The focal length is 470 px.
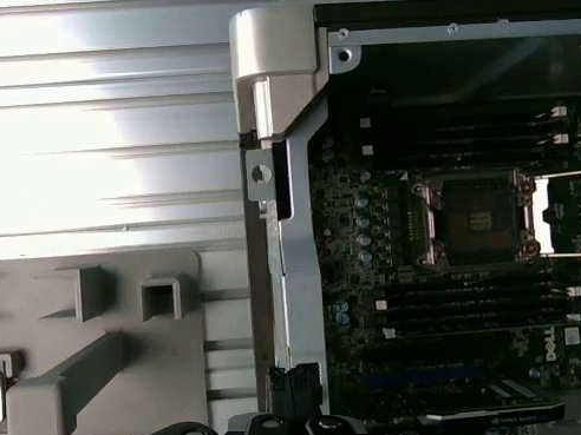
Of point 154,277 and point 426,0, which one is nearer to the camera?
point 426,0

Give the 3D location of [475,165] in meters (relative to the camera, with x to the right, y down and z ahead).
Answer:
(0.142, -0.040, 0.370)

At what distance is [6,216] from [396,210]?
0.304 meters

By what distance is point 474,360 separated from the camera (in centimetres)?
36.5

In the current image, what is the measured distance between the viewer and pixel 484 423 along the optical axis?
0.962ft

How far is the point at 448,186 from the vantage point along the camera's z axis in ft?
1.204

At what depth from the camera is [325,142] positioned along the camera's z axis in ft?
1.166

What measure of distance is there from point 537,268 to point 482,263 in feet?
0.147

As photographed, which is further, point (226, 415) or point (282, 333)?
point (226, 415)

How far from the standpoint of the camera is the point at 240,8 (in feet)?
1.237

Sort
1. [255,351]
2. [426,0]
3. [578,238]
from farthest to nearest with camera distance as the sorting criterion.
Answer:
1. [578,238]
2. [255,351]
3. [426,0]

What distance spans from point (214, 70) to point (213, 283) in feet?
0.558

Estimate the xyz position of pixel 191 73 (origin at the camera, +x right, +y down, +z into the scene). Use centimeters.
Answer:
(-7.9, -11.5, 37.2)

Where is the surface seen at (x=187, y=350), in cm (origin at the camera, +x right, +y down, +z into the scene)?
(-8.1, 10.5, 36.0)

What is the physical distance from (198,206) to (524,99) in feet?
0.875

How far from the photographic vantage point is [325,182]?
361 millimetres

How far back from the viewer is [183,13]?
0.373m

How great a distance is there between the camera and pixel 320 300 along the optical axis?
0.205 metres

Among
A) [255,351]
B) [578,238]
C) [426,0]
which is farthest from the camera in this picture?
[578,238]

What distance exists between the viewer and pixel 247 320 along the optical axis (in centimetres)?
36.8

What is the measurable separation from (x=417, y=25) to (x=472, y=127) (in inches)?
7.01

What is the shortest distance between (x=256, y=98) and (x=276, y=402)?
0.135m
